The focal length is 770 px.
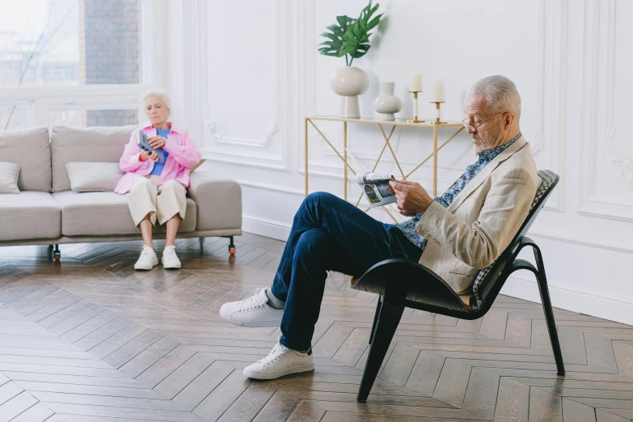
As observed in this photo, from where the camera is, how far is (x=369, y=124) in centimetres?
486

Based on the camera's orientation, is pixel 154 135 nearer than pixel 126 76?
Yes

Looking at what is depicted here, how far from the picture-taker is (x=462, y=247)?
2490 mm

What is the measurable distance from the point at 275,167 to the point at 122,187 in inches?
45.6

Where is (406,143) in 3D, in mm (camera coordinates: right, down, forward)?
(542, -407, 4633)

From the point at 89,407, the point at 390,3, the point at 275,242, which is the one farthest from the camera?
the point at 275,242

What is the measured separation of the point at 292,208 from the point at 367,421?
301 centimetres

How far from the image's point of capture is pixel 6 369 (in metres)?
3.05

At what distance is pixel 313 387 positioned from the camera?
2.88 metres

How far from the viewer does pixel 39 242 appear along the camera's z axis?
4.65 meters

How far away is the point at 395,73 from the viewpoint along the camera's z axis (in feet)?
15.2

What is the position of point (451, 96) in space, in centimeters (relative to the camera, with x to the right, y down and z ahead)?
(76, -65, 435)

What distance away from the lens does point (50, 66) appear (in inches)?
243

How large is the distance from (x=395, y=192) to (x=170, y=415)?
109 cm

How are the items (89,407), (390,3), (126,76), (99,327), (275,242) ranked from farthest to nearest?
(126,76) > (275,242) > (390,3) > (99,327) > (89,407)

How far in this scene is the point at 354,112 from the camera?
15.5ft

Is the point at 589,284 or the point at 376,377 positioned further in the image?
the point at 589,284

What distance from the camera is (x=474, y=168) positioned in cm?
288

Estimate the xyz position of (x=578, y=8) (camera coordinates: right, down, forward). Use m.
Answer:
(1.25, -0.97, 3.67)

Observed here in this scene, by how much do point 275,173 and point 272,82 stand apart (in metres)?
0.66

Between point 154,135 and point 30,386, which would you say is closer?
point 30,386

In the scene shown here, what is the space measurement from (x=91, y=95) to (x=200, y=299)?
9.67ft

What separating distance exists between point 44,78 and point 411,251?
4.30 m
